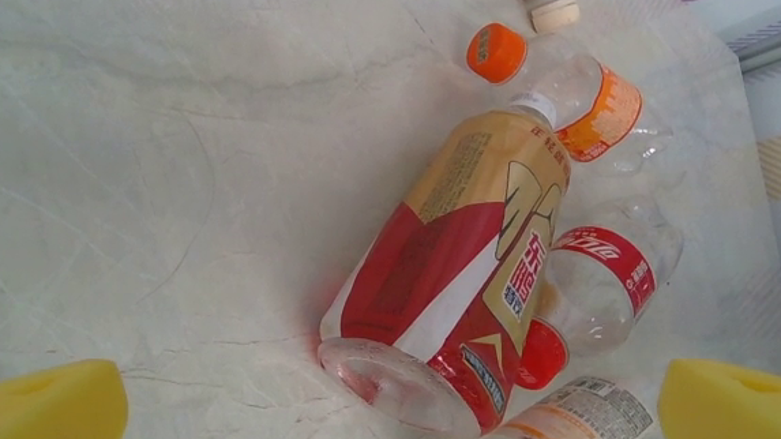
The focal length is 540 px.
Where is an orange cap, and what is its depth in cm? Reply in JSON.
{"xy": [496, 51], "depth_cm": 29.1}
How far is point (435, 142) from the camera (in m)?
0.296
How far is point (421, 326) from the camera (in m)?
0.176
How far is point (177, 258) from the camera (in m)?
0.193
